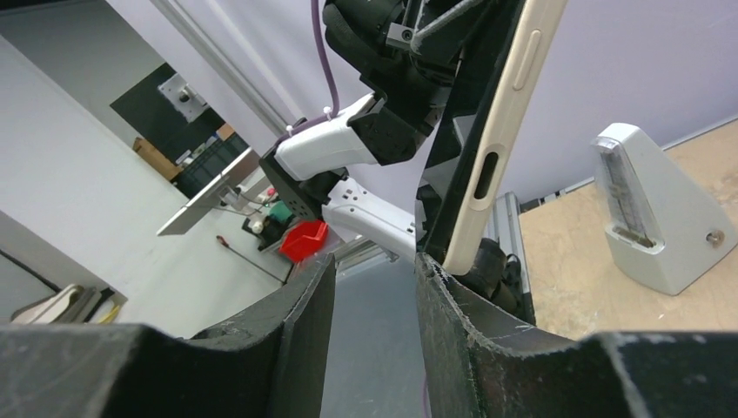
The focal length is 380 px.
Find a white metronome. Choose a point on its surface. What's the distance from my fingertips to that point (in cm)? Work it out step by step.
Where the fingertips would meet: pixel (371, 281), depth ~ 14.8 cm
White metronome: pixel (648, 218), depth ~ 40.9 cm
Forward = object depth - fingertip depth = 40.9 - 14.8 = 26.1 cm
Right of the fingertips ~ 30.0 cm
Down from the fingertips ~ -2.2 cm
Straight-line distance = sqrt(forward**2 + right**2 + down**2) = sqrt(26.1**2 + 30.0**2 + (-2.2)**2) = 39.8 cm
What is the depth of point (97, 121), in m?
2.545
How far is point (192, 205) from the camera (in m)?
1.145
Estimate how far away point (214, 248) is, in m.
2.845
